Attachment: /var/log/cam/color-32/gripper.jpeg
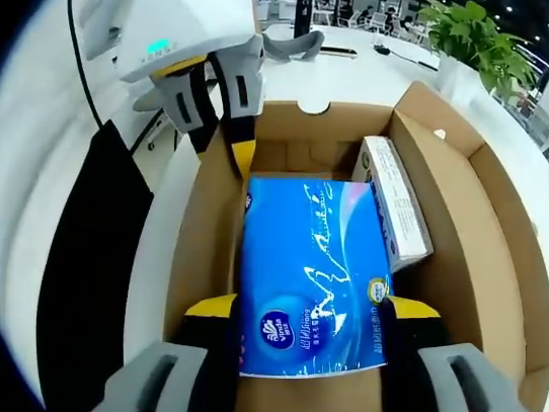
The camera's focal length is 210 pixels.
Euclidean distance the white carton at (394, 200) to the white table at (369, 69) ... 54 cm
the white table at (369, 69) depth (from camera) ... 47 cm
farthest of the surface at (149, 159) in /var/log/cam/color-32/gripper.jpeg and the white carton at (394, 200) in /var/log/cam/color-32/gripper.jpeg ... the surface at (149, 159) in /var/log/cam/color-32/gripper.jpeg
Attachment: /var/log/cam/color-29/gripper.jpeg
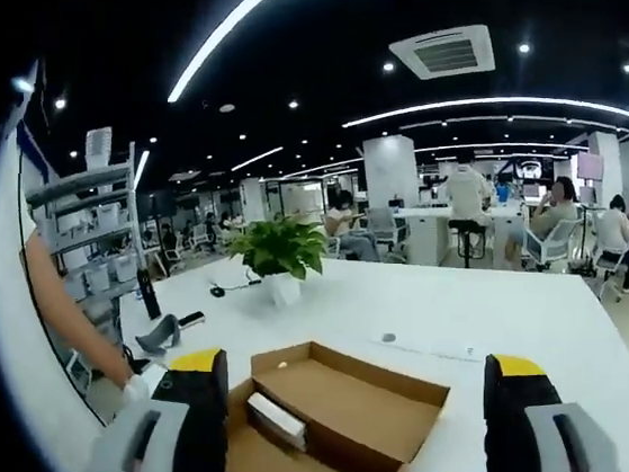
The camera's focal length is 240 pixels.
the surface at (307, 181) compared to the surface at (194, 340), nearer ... the surface at (194, 340)
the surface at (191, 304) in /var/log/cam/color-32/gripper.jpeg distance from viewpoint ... 10 cm
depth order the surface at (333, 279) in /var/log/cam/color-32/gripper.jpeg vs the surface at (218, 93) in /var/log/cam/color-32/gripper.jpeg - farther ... the surface at (218, 93) in /var/log/cam/color-32/gripper.jpeg
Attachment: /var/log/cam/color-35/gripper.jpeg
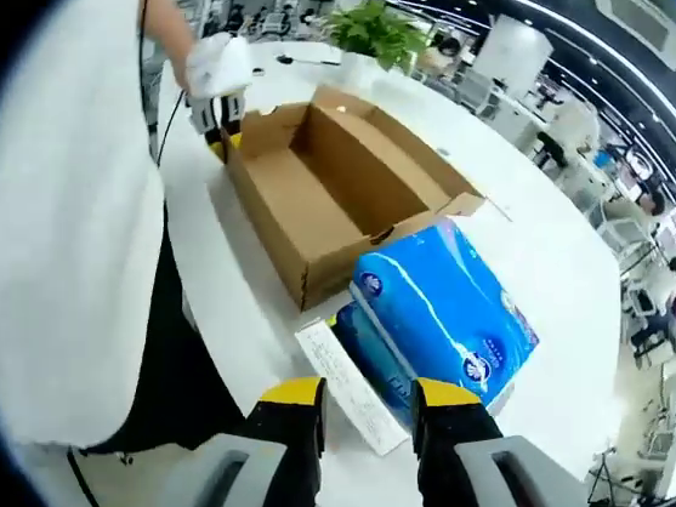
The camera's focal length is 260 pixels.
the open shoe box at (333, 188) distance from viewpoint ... 38 cm
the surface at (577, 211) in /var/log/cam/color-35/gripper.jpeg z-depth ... 67 cm
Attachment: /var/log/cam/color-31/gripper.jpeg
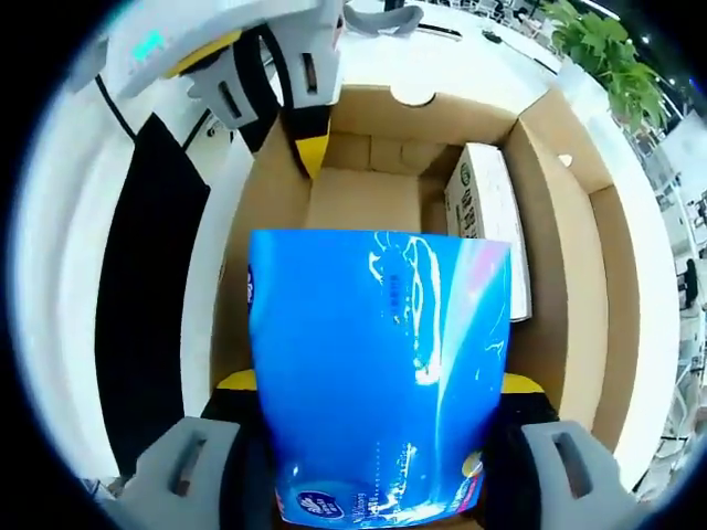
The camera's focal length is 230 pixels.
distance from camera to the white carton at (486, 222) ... 12 cm
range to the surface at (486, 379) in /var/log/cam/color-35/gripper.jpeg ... 13 cm
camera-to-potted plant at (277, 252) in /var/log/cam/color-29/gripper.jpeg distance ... 80 cm
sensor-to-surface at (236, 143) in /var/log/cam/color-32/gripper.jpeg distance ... 17 cm
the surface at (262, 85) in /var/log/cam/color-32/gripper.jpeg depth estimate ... 14 cm
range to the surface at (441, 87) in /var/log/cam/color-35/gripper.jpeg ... 225 cm
